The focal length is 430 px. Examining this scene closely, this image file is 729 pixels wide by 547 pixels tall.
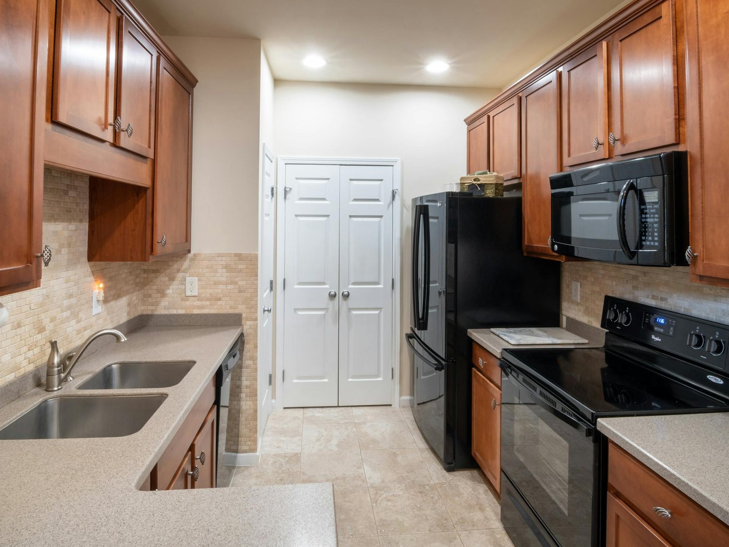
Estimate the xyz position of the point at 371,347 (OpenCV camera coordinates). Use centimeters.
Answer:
(6, 61, 353)

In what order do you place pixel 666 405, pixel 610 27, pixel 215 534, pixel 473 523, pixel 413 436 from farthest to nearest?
pixel 413 436 > pixel 473 523 > pixel 610 27 > pixel 666 405 > pixel 215 534

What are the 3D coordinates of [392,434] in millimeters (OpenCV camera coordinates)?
(197, 1164, 3090)

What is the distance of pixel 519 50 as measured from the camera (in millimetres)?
2837

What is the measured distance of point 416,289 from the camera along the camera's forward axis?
3073 mm

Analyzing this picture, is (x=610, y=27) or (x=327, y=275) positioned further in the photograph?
(x=327, y=275)

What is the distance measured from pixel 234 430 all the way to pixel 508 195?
7.83 ft

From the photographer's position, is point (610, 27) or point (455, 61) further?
point (455, 61)

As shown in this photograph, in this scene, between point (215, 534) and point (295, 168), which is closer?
point (215, 534)

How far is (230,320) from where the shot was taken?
255cm

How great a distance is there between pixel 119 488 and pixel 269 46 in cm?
265

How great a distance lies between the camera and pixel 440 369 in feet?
8.69

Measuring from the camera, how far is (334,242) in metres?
3.44

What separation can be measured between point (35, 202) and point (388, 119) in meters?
2.83

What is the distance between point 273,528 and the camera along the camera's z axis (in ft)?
2.81

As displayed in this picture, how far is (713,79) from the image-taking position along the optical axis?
133cm

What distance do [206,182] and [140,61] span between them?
0.80 metres

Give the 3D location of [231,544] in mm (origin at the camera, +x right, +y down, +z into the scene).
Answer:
(-254, 516, 802)

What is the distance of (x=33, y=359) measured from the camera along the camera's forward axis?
1563 mm

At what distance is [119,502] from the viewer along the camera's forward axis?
91cm

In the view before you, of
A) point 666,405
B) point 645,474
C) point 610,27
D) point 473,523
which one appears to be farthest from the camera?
point 473,523

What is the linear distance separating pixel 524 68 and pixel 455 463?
9.07 ft

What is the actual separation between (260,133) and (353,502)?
7.17 ft
